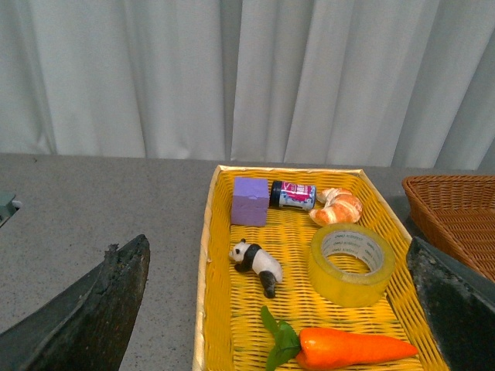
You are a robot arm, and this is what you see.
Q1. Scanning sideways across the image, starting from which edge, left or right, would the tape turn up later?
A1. left

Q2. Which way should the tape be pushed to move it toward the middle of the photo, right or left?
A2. left

